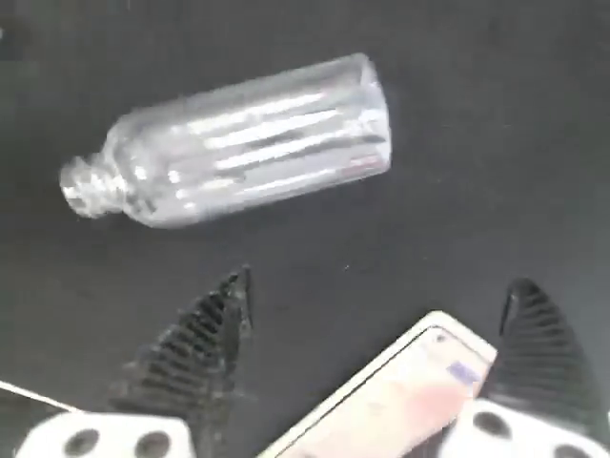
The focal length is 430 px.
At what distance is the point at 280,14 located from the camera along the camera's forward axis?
0.510 ft

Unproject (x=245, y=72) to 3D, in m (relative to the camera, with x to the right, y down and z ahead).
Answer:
(-0.020, -0.056, 0.162)

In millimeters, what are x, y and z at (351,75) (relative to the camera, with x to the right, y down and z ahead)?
(20, -55, 162)

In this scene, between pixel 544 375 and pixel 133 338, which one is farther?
pixel 133 338

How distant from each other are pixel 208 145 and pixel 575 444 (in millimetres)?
137

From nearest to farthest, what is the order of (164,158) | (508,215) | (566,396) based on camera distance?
(566,396) < (164,158) < (508,215)

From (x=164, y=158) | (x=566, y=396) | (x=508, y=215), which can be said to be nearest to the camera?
(x=566, y=396)

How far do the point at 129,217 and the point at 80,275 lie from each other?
36 mm

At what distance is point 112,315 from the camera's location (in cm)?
20.0

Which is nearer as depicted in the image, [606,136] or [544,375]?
[544,375]

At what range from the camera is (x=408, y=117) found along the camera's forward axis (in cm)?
18.0

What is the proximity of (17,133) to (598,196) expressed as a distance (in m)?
0.258

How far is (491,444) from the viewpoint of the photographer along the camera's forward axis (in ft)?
0.229

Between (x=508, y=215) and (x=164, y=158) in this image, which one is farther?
(x=508, y=215)

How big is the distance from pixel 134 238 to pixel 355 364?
13.6cm

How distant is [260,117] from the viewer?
6.35 inches

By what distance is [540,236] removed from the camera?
0.220m

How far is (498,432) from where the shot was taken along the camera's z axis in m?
0.072

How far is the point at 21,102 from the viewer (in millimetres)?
155

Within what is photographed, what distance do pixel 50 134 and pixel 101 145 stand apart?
0.018 meters

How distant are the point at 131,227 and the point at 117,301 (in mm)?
38

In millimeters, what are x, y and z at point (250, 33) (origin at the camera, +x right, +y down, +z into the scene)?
(-18, -69, 157)

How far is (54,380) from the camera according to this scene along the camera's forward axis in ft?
0.695
